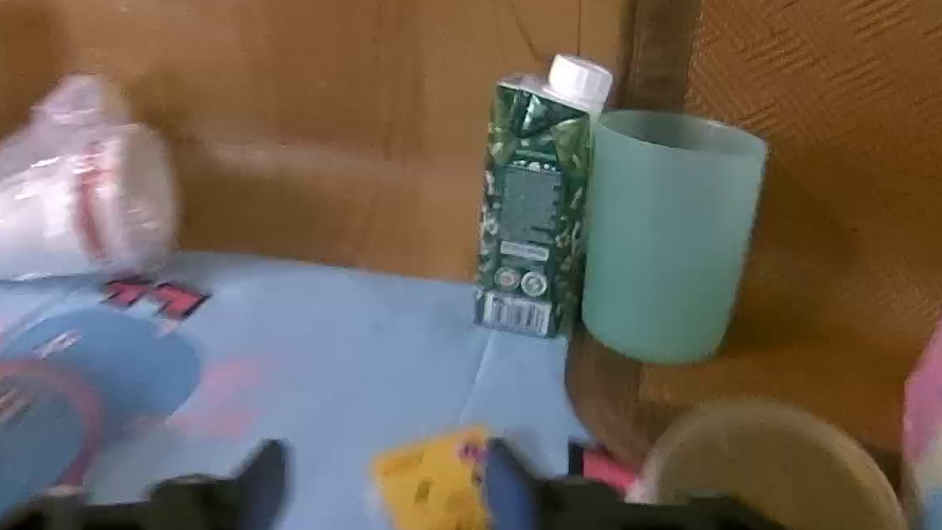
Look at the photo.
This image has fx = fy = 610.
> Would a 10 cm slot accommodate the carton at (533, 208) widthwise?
yes
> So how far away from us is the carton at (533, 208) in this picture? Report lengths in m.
about 0.261 m
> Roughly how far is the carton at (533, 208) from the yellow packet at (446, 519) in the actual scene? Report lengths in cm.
about 14.3 cm
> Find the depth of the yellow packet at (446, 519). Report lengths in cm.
about 18.2 cm
